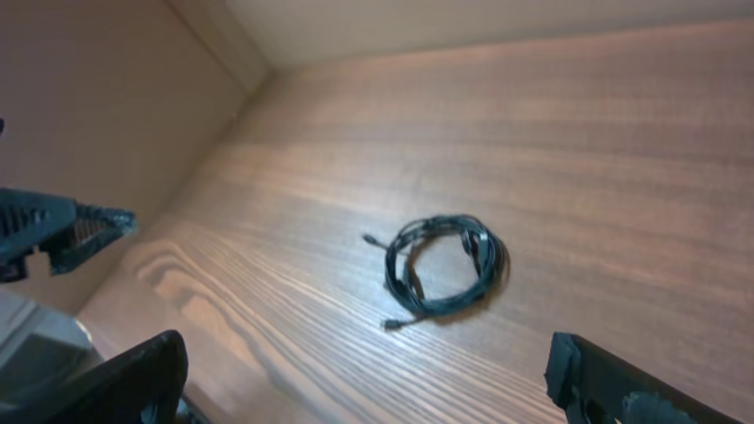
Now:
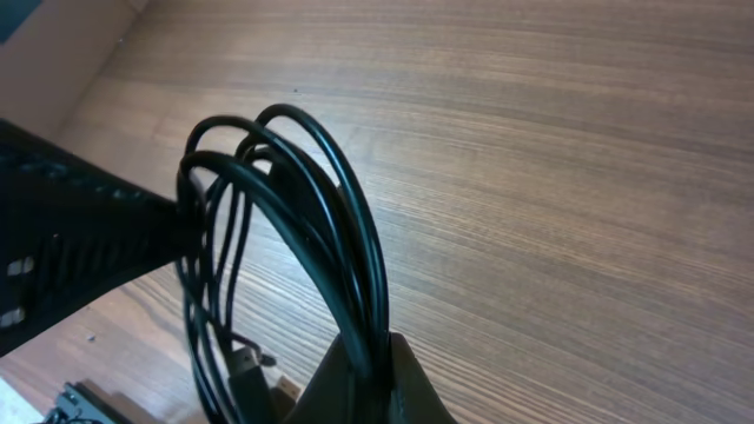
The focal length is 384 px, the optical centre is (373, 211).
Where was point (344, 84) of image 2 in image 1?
[401, 133]
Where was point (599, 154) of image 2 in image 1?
[629, 174]
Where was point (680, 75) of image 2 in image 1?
[711, 101]
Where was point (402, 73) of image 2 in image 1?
[449, 121]
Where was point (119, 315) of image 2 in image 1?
[202, 320]
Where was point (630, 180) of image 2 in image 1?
[662, 195]
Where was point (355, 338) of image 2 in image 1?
on the gripper
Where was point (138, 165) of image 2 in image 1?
[234, 204]
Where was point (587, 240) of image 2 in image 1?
[617, 250]
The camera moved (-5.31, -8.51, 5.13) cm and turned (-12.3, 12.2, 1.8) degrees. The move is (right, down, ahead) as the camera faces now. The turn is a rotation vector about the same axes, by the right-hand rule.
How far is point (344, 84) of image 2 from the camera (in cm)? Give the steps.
Match in image 1: (401, 133)
Lens distortion: small
Corrected for the turn = (401, 133) rotated by (12.3, -12.2, -1.8) degrees = (314, 41)
Disparity in y = 41 - 84 = -43 px
Pixels from centre = 41 - 211 = -170 px
Depth = (focal length * move down - pixels from centre * move ahead) / disparity = (384 * (-8.51) - (-170) * 5.13) / (-43) = (-3267.84 - (-872.1)) / (-43) = -2395.74 / (-43) = 55.7 cm
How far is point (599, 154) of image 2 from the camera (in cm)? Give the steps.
Match in image 1: (629, 174)
Lens distortion: small
Corrected for the turn = (629, 174) rotated by (12.3, -12.2, -1.8) degrees = (530, 90)
Disparity in x = 530 - 599 = -69 px
Pixels from centre = 530 - 373 = 157 px
Depth = (focal length * move right - pixels from centre * move ahead) / disparity = (384 * (-5.31) - 157 * 5.13) / (-69) = (-2039.04 - 805.41) / (-69) = -2844.45 / (-69) = 41.2 cm
